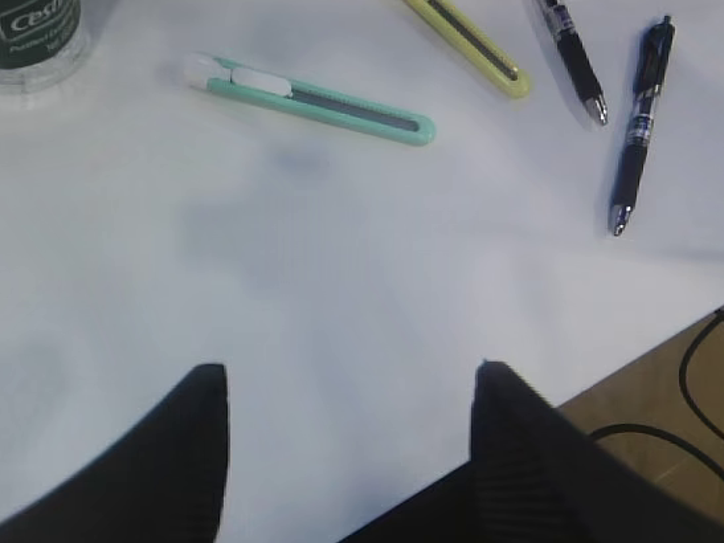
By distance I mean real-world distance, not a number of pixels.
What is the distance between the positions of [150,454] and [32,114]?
0.820 feet

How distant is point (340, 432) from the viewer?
29.6cm

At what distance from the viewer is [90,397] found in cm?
26.9

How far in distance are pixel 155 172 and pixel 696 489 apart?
1.159 m

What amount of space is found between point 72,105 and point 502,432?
26.2 centimetres

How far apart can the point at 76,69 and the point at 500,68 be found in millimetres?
217

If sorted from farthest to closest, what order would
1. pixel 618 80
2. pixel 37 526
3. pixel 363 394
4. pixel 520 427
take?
pixel 618 80
pixel 363 394
pixel 520 427
pixel 37 526

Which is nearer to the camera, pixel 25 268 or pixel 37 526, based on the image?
pixel 37 526

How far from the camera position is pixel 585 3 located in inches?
15.17

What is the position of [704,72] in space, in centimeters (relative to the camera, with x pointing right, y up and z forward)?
(20.7, 12.1, 40.0)

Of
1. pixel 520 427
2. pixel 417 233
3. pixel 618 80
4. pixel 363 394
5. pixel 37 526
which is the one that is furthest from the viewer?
pixel 618 80

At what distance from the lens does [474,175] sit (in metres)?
0.341

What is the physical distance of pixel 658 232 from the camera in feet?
1.202

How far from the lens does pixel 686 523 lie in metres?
0.073

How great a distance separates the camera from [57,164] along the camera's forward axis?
0.284 m

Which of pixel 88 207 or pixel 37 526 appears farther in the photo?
pixel 88 207

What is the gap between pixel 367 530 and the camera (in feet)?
0.958

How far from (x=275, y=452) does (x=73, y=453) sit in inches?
3.22

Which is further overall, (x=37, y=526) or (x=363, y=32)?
(x=363, y=32)

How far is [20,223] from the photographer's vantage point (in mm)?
275

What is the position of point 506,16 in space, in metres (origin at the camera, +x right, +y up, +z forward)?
(0.082, 0.145, 0.368)

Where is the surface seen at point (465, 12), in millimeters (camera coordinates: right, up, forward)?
(58, 144, 361)

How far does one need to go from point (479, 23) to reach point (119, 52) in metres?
0.193
